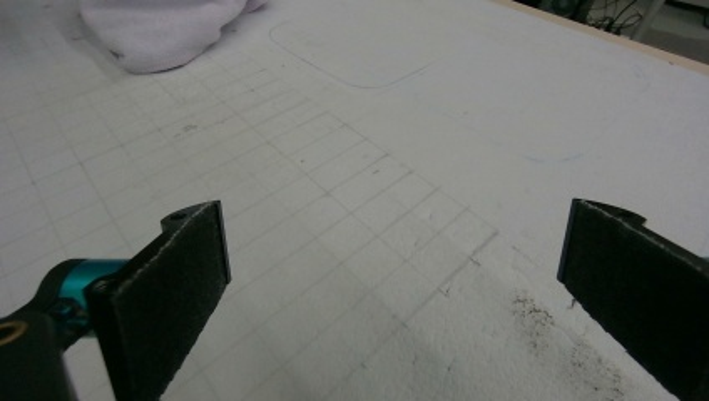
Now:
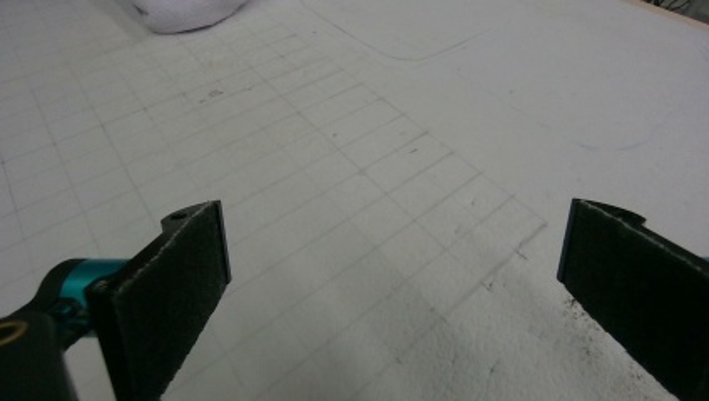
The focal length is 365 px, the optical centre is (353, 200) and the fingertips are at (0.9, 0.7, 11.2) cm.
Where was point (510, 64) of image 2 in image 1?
[464, 87]
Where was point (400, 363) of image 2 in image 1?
[365, 367]
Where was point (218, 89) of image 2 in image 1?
[192, 123]
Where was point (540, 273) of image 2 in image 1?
[492, 277]
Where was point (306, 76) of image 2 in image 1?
[275, 107]
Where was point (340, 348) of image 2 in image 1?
[309, 357]
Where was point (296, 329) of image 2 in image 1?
[268, 343]
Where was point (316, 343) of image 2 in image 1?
[287, 354]
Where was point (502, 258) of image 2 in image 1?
[457, 265]
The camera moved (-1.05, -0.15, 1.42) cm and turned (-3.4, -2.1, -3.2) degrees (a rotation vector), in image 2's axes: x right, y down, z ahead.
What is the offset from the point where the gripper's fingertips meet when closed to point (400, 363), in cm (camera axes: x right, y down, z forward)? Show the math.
In image 1: (365, 367)
Lens distortion: small
Without the rotation = (365, 367) rotated by (3.4, 2.1, 3.2) degrees = (369, 342)
Shift in x = 369 − 400 = -31 px
Pixels from centre = 369 − 353 = 16 px
Depth = (focal length × move right − pixels from centre × move ahead) / shift = (365 × (-1.05) − 16 × 1.42) / (-31) = (-383.25 − 22.72) / (-31) = -405.97 / (-31) = 13.1 cm
Right of the camera = (x − centre x) × depth / focal length = (400 − 353) × 13.1 / 365 = 1.7 cm
Down from the camera = (y − centre y) × depth / focal length = (363 − 200) × 13.1 / 365 = 5.9 cm
From the fingertips = (right, down, depth) − fingertips = (1.7, 5.9, 13.1) − (0.9, 0.7, 11.2) = (0.8, 5.2, 1.9) cm
Is that point where the fingertips would close? no
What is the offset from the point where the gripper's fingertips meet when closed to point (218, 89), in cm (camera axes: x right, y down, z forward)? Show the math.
In image 1: (192, 123)
Lens distortion: small
Without the rotation = (192, 123) rotated by (3.4, 2.1, 3.2) degrees = (211, 93)
Shift in x = 211 − 218 = -7 px, too small to triangulate
Depth ≈ 22.4 cm
Right of the camera = (x − centre x) × depth / focal length = (218 − 353) × 22.4 / 365 = -8.3 cm
Down from the camera = (y − centre y) × depth / focal length = (89 − 200) × 22.4 / 365 = -6.8 cm
From the fingertips = (right, down, depth) − fingertips = (-8.3, -6.8, 22.4) − (0.9, 0.7, 11.2) = (-9.2, -7.5, 11.2) cm
Is that point where the fingertips would close? no
